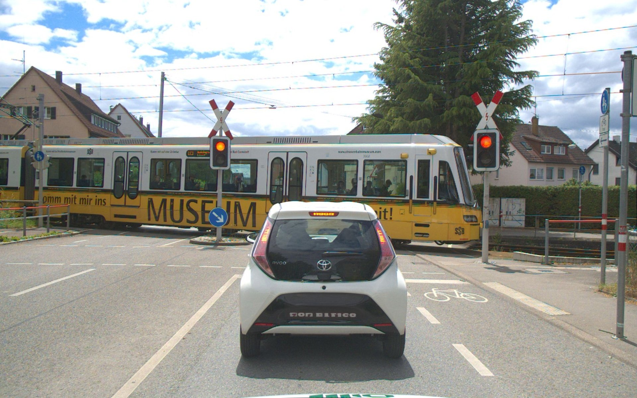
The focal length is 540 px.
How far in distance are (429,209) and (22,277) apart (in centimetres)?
1166

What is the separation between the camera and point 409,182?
1914 cm

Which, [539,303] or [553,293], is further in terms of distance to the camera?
[553,293]

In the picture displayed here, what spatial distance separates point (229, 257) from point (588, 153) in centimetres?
7017

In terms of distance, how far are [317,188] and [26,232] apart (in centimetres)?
1030

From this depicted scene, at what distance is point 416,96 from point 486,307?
61.6 feet

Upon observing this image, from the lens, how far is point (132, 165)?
21.7 meters

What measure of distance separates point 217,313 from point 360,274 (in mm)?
2803

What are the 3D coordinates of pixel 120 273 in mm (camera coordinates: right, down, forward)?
(-3906, 1431, 10316)

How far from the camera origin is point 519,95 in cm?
2596

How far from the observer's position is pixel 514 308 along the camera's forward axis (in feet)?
25.5

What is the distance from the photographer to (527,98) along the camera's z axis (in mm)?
25216

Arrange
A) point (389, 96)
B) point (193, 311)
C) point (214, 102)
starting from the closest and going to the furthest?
point (193, 311) → point (214, 102) → point (389, 96)

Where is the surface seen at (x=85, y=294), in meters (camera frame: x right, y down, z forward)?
(-3.67, 1.45, 8.24)

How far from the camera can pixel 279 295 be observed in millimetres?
4868

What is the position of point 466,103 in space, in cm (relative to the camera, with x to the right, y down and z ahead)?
(656, -404, 2463)

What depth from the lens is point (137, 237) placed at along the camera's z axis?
19.5 m

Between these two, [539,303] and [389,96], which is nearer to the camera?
[539,303]

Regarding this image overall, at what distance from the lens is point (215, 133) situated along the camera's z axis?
1712 cm

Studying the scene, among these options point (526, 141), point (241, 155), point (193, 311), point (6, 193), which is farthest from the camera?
point (526, 141)

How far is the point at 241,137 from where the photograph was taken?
2034 cm

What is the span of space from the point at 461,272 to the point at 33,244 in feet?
41.8

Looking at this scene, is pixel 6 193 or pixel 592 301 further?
pixel 6 193
